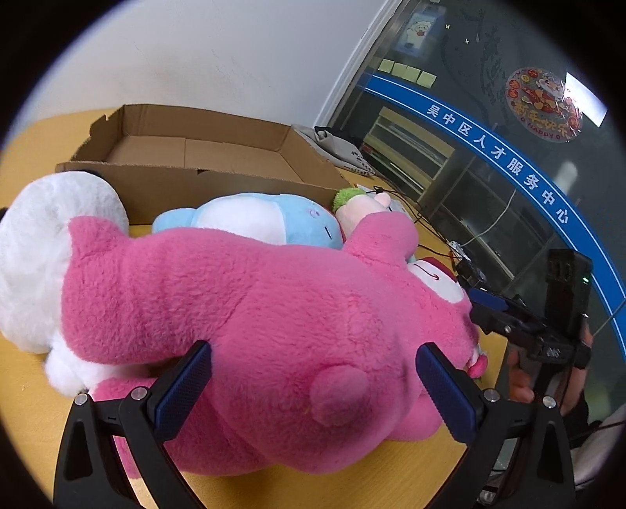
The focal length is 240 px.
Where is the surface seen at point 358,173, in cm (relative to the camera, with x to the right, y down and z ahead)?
(16.0, -36.4, 83.5)

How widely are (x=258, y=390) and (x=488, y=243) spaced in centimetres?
88.3

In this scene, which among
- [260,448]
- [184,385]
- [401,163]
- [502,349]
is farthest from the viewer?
[401,163]

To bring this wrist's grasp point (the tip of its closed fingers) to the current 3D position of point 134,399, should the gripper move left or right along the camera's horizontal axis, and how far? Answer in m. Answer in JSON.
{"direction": "left", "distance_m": 0.064}

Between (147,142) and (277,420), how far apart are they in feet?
1.830

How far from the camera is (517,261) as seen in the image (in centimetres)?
61.1

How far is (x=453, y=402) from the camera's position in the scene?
7.0 cm

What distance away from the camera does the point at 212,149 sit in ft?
1.503

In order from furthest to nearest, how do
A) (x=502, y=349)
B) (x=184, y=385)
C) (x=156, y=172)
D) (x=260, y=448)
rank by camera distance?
(x=502, y=349) → (x=156, y=172) → (x=260, y=448) → (x=184, y=385)

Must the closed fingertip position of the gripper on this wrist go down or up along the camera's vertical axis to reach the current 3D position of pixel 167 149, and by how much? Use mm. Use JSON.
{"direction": "up", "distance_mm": 287}

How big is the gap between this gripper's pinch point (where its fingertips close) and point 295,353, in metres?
0.023

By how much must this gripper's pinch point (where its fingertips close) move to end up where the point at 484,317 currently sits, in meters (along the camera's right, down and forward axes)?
(0.188, 0.017, 0.086)

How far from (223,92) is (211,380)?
1004 mm

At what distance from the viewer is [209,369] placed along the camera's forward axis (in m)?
0.103

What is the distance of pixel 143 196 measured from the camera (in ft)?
0.723

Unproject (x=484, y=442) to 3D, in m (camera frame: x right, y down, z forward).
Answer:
(0.049, 0.050, 0.043)

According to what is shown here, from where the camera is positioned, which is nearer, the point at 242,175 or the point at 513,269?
the point at 242,175

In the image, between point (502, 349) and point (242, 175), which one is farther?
point (502, 349)

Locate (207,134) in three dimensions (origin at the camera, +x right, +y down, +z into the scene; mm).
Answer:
(-252, -320, 459)

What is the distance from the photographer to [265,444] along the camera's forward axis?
101 millimetres

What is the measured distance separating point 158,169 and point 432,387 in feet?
1.002

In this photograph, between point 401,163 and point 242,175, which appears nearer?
point 242,175

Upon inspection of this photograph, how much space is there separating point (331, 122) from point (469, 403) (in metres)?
1.269

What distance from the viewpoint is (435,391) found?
8.5 centimetres

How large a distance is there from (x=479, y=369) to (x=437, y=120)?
36.44 inches

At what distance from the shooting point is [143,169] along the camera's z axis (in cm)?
19.8

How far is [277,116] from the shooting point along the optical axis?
0.915 metres
